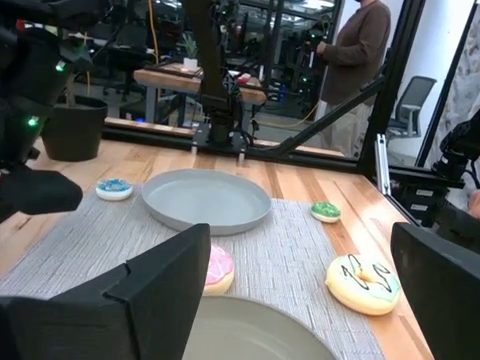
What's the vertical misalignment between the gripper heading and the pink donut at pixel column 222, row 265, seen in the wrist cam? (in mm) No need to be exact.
down by 138
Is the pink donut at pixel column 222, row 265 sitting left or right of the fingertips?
left
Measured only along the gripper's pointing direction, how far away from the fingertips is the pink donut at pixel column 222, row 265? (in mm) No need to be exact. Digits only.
190
